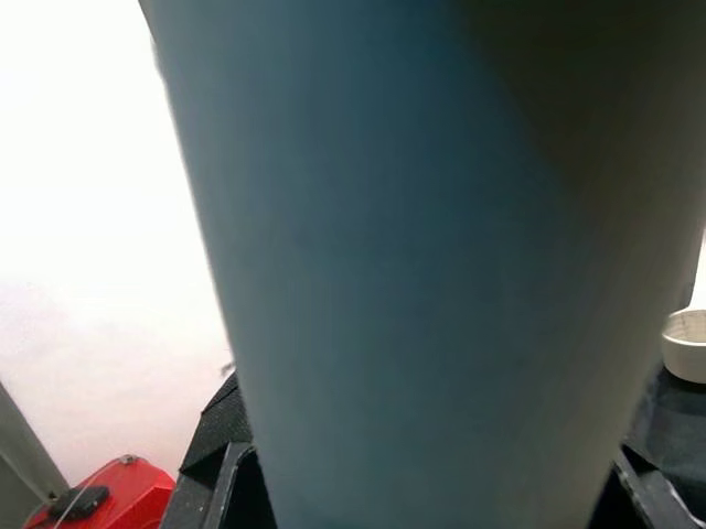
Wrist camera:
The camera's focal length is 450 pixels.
[request] distance camera the leg near (x=441, y=254)
[reply] I'd say 7.1 centimeters.
[request] Depth of the point at (x=46, y=144) from the viewer?
[reply] Looks like 90.5 centimeters.
[request] Please report the distance between the lens and the point at (x=298, y=78).
[reply] I'd say 6.1 centimeters.
[request] What distance is the point at (x=533, y=434) from the camera at?
[reply] It's 8.4 centimeters away.
[request] Tell me whether the point at (x=95, y=177) is closer to the camera than the point at (x=395, y=216). Yes or no?
[reply] no
